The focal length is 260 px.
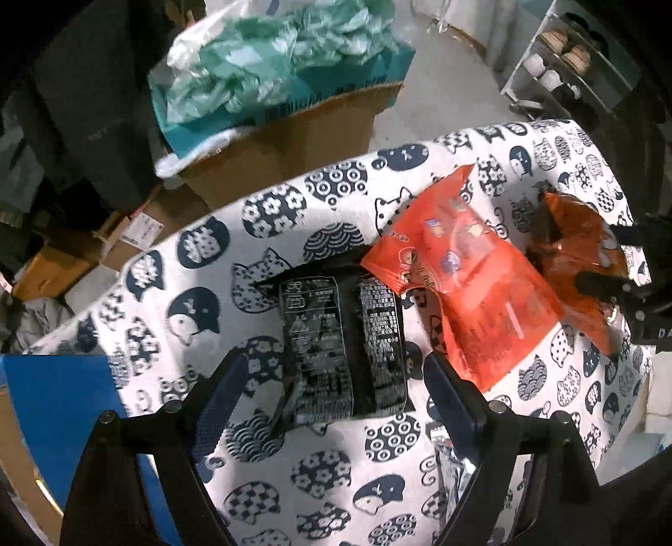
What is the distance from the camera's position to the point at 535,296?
12.4cm

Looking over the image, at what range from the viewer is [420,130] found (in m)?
0.638

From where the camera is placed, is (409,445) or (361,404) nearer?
(361,404)

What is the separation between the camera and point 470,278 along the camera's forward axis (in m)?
0.119

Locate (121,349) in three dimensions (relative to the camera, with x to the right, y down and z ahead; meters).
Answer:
(-0.162, 0.050, 0.142)

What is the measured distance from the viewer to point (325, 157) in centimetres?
39.5

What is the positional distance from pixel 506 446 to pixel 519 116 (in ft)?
4.037

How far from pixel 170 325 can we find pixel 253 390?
0.069 metres

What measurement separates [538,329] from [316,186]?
178 millimetres

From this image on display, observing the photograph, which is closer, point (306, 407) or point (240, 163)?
point (306, 407)

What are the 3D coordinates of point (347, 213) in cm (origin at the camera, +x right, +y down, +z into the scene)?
(0.8, -4.5, 16.3)

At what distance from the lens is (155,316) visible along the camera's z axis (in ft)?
0.464

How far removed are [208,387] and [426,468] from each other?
0.167 m

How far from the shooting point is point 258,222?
15.5cm

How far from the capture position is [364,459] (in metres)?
0.145

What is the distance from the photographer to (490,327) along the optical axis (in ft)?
0.416

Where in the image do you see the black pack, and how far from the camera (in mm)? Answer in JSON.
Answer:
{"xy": [342, 349], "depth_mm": 129}

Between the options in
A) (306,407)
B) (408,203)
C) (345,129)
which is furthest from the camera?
(345,129)
